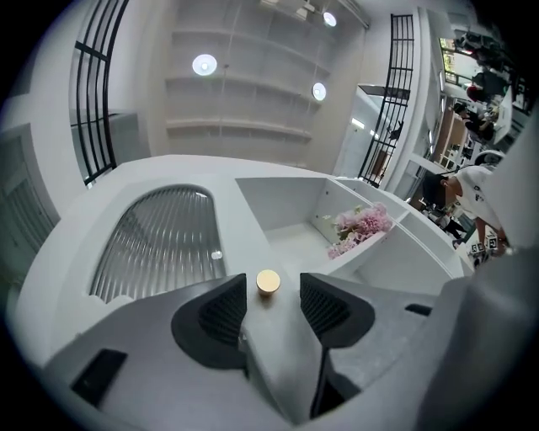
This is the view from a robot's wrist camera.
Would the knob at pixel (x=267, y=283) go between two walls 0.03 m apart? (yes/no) Yes
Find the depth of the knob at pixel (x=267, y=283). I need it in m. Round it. Roughly 0.09 m
